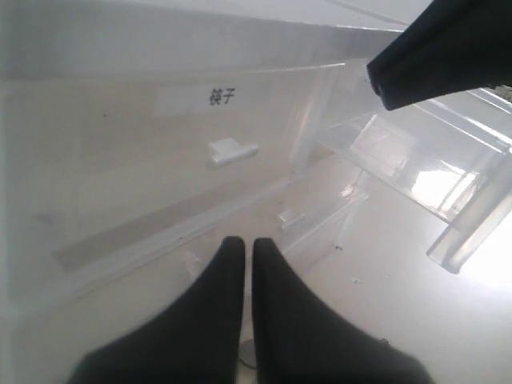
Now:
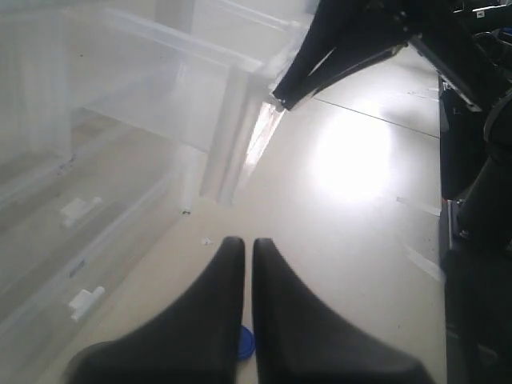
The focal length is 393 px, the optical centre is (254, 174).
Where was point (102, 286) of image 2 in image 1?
hidden
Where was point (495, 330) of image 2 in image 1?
out of view
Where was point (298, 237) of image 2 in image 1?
[449, 304]
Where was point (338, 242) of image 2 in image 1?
[492, 322]
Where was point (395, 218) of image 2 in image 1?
out of view
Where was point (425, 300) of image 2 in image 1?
out of view
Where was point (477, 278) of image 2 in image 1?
out of view
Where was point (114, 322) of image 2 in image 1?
hidden
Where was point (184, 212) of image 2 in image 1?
[337, 247]
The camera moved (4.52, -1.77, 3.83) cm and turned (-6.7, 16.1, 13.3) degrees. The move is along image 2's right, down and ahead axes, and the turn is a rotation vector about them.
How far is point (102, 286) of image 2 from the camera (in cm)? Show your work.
Match in image 1: hidden, so can't triangulate
Depth ≈ 28.5 cm
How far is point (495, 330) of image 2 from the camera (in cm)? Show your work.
Match in image 1: out of view, so can't triangulate
Depth ≈ 32.4 cm
